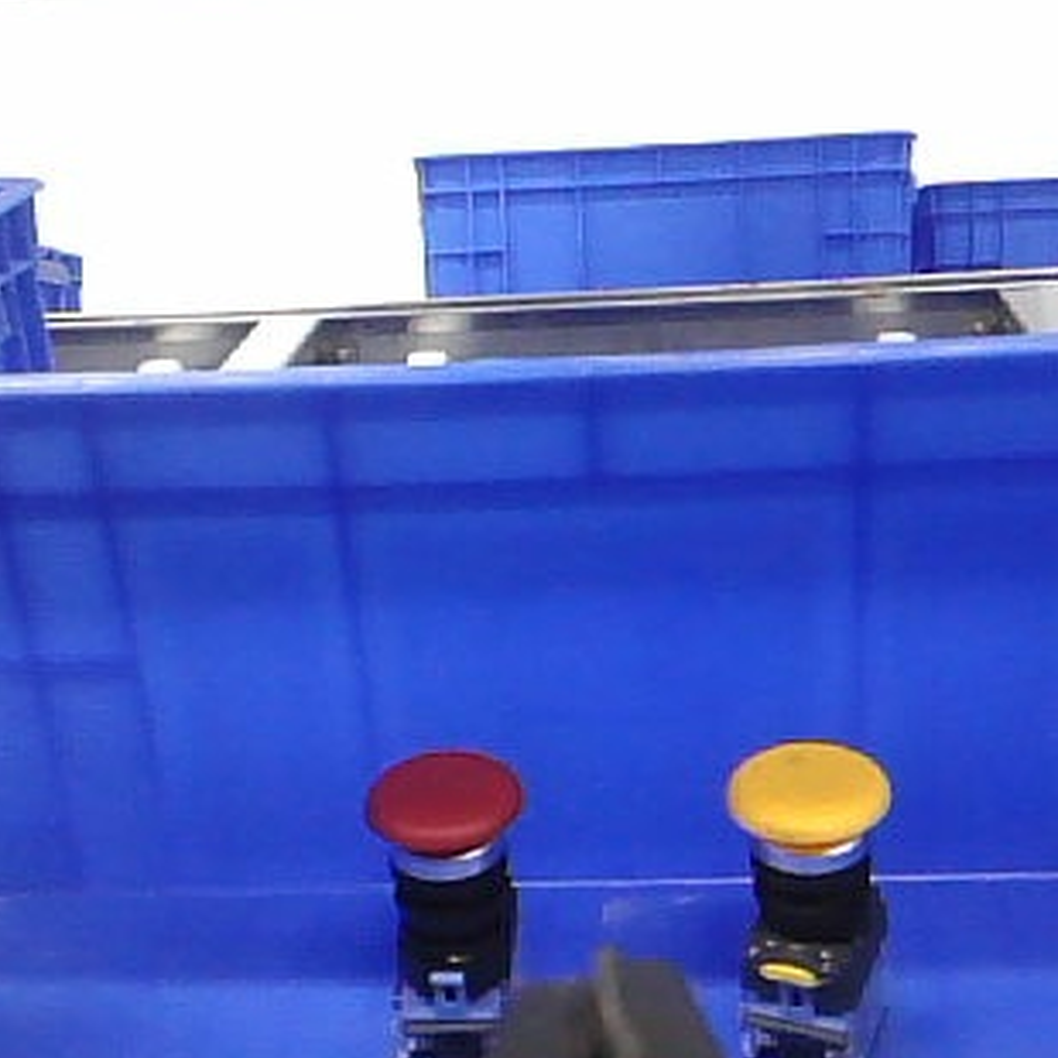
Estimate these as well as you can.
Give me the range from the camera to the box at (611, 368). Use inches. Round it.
roughly 17 in
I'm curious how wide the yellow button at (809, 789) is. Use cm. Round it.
roughly 4 cm
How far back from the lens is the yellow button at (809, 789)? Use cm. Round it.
roughly 40 cm
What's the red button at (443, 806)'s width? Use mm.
roughly 38 mm
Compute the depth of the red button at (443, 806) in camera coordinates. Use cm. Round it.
roughly 41 cm
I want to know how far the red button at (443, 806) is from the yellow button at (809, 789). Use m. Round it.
roughly 0.09 m
